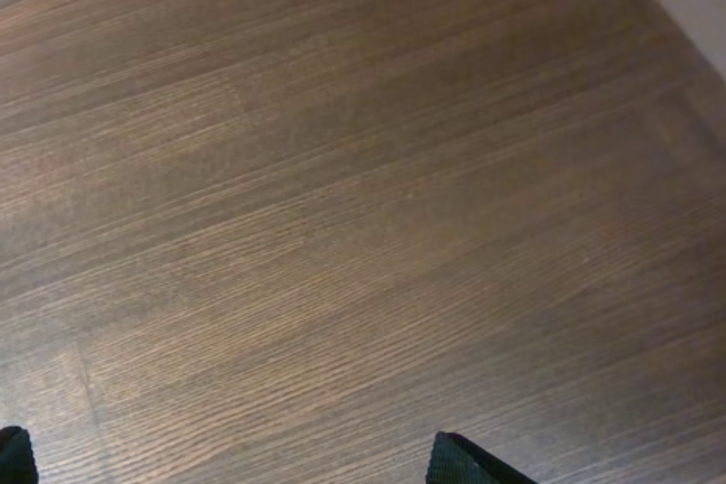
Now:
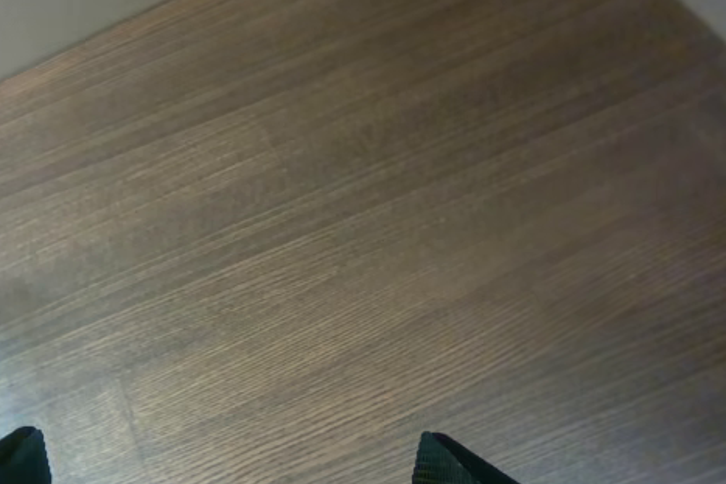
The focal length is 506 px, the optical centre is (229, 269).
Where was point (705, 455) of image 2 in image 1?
[637, 431]
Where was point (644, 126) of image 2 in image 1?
[608, 115]
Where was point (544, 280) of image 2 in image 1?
[504, 261]
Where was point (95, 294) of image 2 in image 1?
[54, 255]
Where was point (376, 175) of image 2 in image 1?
[348, 147]
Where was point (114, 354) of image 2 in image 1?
[72, 316]
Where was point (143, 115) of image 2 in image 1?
[112, 71]
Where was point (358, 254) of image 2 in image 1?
[325, 226]
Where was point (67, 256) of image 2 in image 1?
[26, 213]
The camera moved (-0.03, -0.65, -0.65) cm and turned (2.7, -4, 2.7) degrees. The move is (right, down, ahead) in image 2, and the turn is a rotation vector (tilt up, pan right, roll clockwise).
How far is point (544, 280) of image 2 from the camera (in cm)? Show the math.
In image 1: (504, 261)
Lens distortion: small
Corrected for the turn = (504, 261) rotated by (-2.7, 4, -2.7) degrees = (551, 271)
Shift in y = 271 − 280 = -9 px, too small to triangulate
Depth ≈ 32.0 cm
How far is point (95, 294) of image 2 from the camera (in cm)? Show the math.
In image 1: (54, 255)
Lens distortion: small
Corrected for the turn = (54, 255) rotated by (-2.7, 4, -2.7) degrees = (93, 286)
Shift in y = 286 − 294 = -8 px, too small to triangulate
Depth ≈ 35.9 cm
